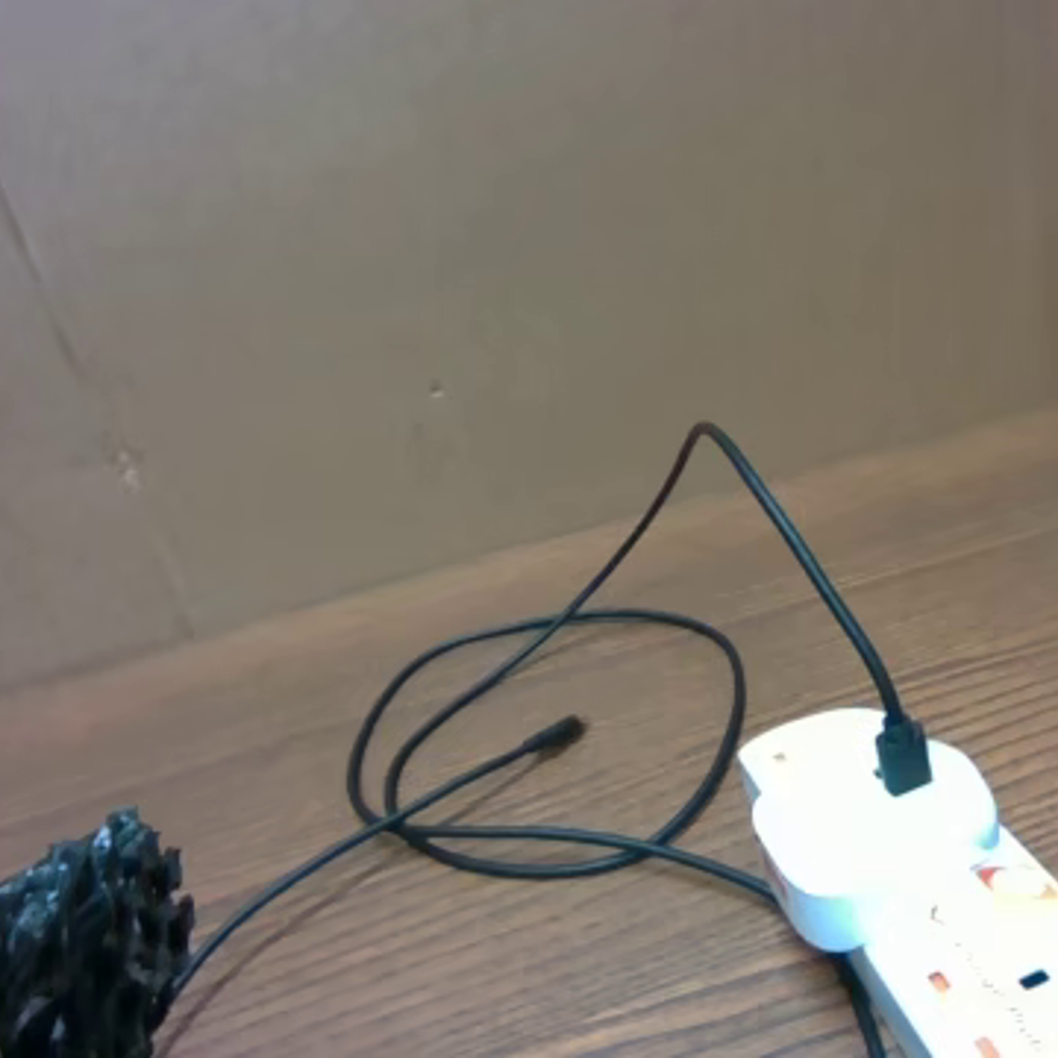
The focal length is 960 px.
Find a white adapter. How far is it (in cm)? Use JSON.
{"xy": [915, 891], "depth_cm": 26.8}
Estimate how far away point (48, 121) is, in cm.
50.0
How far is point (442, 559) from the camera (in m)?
0.627
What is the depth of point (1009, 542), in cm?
50.6
